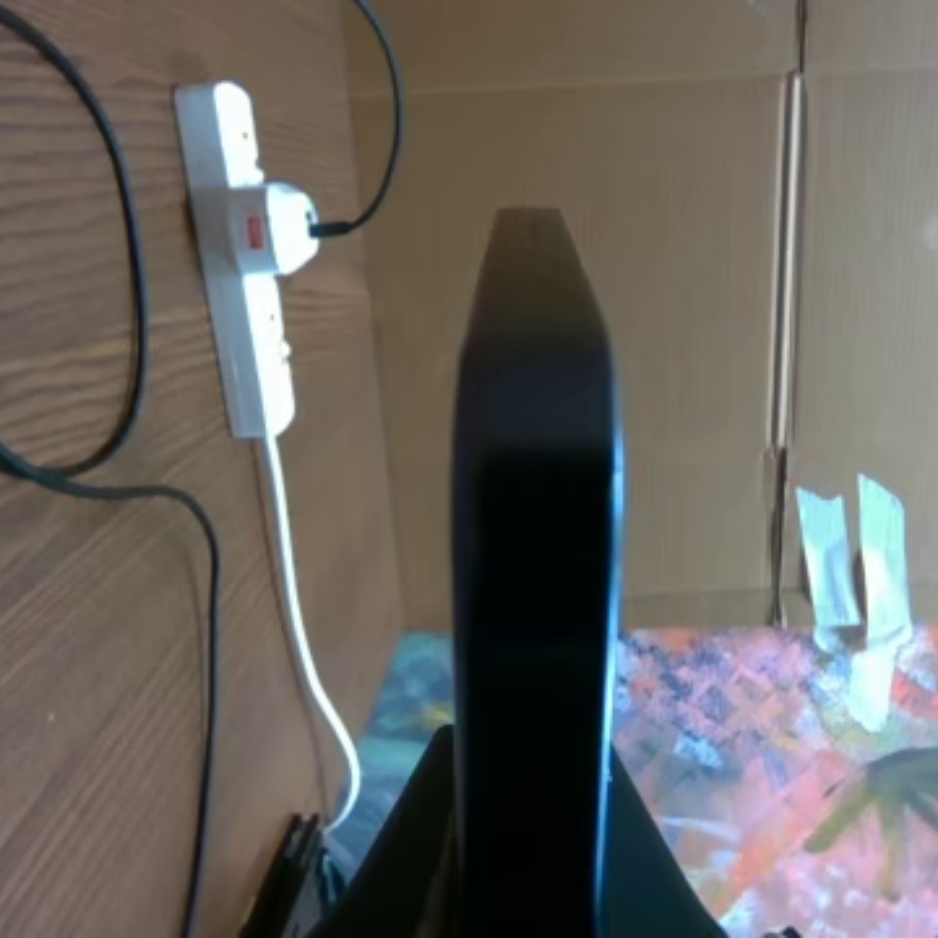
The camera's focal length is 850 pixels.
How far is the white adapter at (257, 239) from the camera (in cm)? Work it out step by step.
Real size ≈ 20.4 cm
Opposite edges: (232, 84), (288, 421)
Size in pixels = √((288 − 232)² + (421 − 84)²) = 342 px
Distance from the camera = focal length × real size ÷ size in pixels = 850 × 20.4 ÷ 342 = 50.7 cm
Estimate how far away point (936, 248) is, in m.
0.861
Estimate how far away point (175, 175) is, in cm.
46.4
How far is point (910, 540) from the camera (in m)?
0.950
